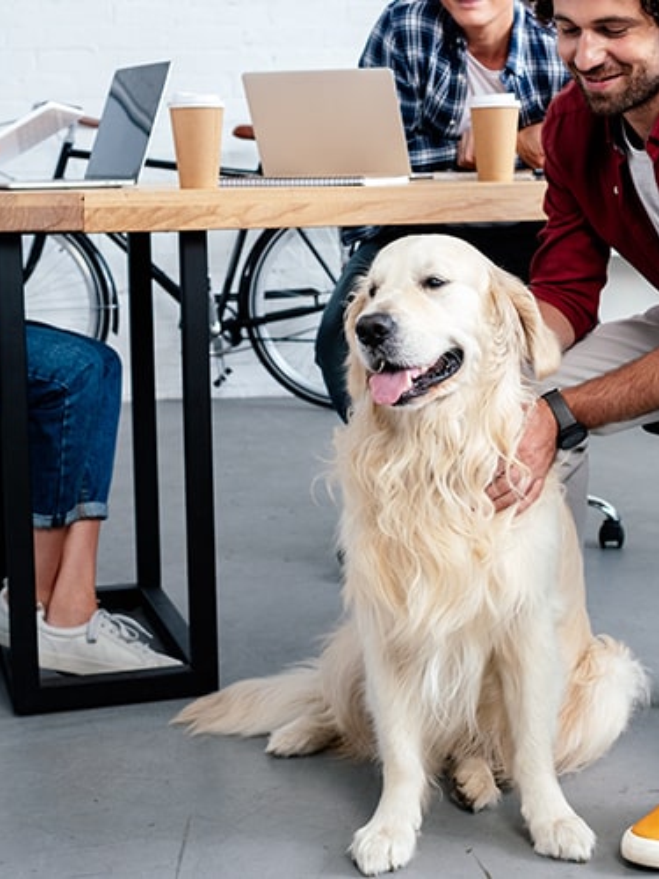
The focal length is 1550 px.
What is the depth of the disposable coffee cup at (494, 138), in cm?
256.4
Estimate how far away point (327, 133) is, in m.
2.66
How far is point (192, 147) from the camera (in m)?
2.36
